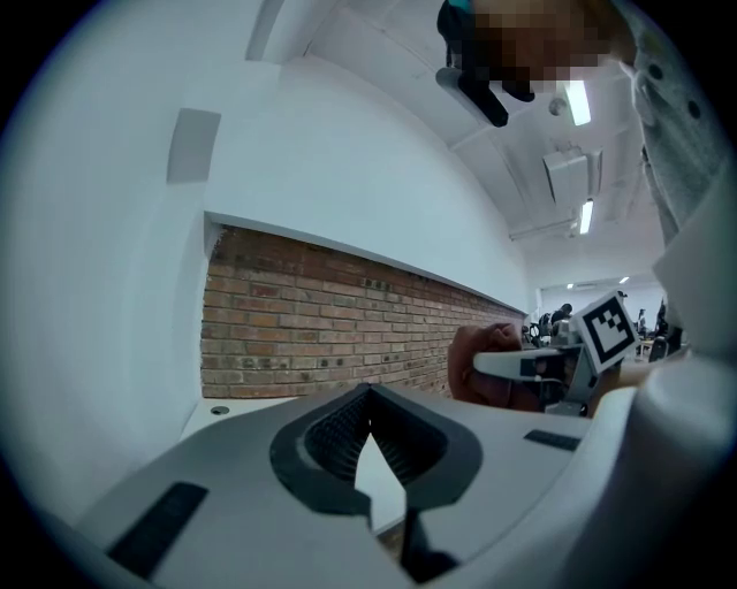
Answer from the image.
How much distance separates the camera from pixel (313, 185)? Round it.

26 inches

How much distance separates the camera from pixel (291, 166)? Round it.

24 inches

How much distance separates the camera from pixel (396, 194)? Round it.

38 inches

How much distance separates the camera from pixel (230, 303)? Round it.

23 inches

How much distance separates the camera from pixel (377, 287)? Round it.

40 inches

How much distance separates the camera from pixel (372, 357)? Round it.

37 inches

